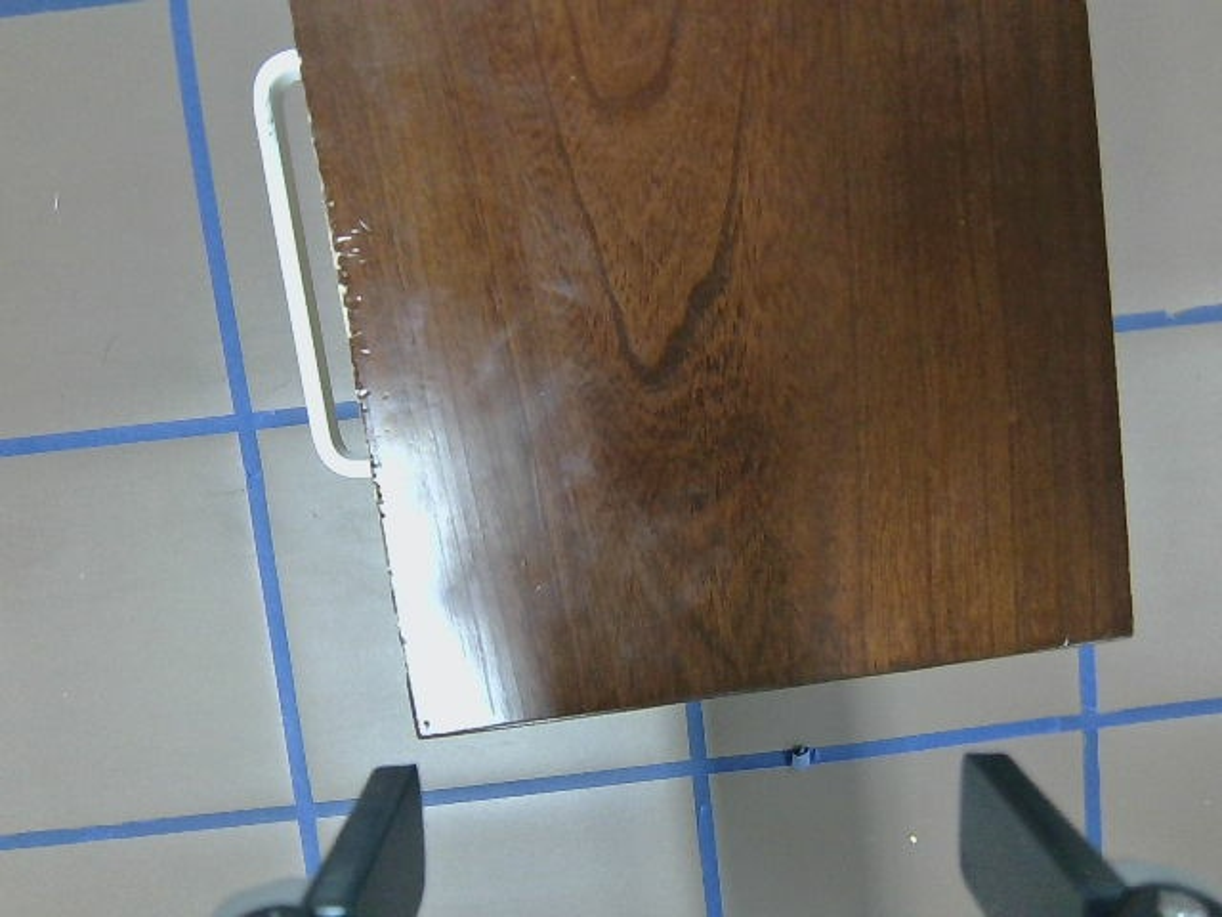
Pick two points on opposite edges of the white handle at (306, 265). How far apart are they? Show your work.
Actual size: about 16.2 cm
Endpoints: (271, 58), (343, 474)
Size in the image = sqrt((343 - 271)^2 + (474 - 58)^2) = 422 px
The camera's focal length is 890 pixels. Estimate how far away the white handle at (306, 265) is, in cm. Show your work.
Depth = focal length * actual size / size in the image = 890 * 16.2 / 422 = 34.2 cm
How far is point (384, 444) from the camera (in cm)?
30.1
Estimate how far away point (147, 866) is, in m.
0.539
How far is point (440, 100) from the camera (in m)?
0.288
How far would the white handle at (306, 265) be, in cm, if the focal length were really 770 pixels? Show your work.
Depth = focal length * actual size / size in the image = 770 * 16.2 / 422 = 29.6 cm
